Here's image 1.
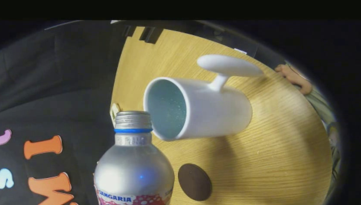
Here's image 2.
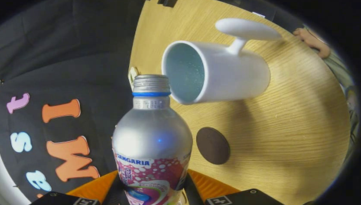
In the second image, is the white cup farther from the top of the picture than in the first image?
no

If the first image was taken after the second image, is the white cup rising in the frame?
no

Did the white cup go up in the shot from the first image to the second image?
yes

